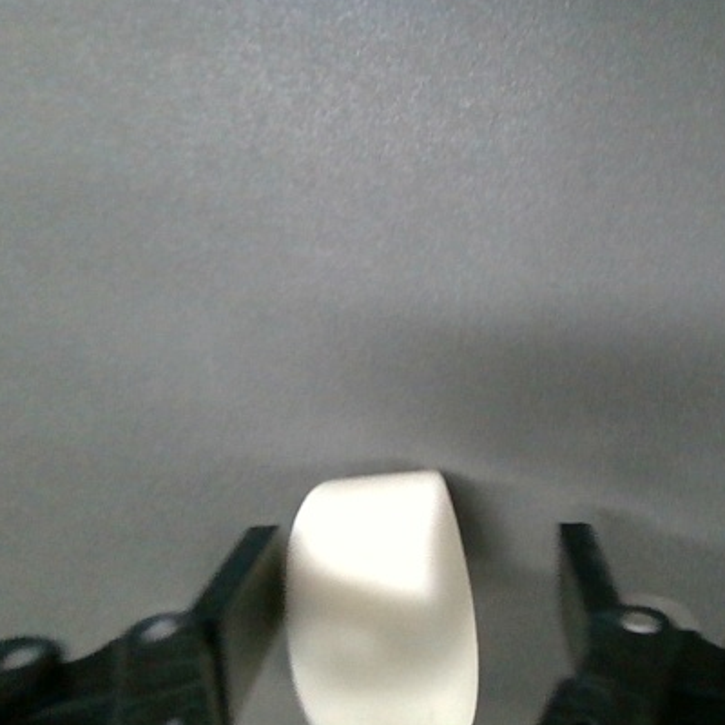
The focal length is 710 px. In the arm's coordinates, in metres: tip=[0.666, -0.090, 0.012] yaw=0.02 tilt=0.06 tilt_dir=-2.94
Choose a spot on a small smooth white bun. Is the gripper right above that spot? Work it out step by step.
Small smooth white bun: pixel (385, 628)
Where the gripper would land: (421, 586)
Error right in the image: about -0.004 m
Error up in the image: about 0.002 m
Image right, in the arm's axes = (cos(yaw), sin(yaw)) = (cos(0.02), sin(0.02)) = (1.000, 0.020)
Image up, in the arm's axes = (-sin(yaw), cos(yaw)) = (-0.020, 1.000)
Move = error right * image right + error up * image up = -0.004 * (1.000, 0.020) + 0.002 * (-0.020, 1.000) = (-0.004, 0.002) m
Target = tip + move = (0.666, -0.090) + (-0.004, 0.002) = (0.662, -0.088) m
Distance to move = sqrt((-0.004)^2 + 0.002^2) = 0.004 m
Lined up (within 0.02 m)? 0.004 < 0.02, so yes
